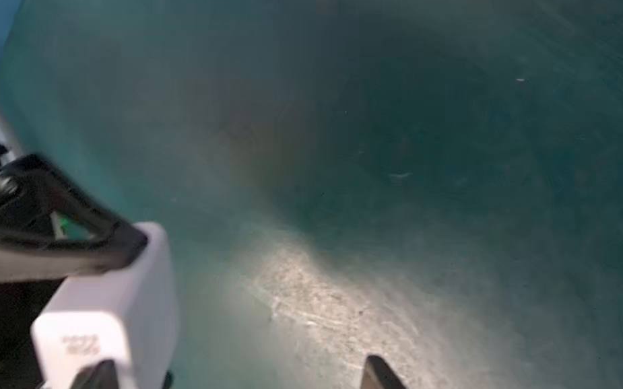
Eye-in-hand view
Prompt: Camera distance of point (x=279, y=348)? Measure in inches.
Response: 12.6 inches

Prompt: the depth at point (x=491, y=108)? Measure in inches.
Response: 10.2 inches

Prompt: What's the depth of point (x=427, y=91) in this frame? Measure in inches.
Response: 10.9 inches

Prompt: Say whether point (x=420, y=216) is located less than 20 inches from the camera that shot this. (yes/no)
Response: Yes

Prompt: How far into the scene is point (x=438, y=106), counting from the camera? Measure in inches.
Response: 10.7 inches

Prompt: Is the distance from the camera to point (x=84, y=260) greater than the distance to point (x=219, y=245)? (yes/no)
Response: No

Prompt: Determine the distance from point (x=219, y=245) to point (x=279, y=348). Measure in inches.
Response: 3.2 inches

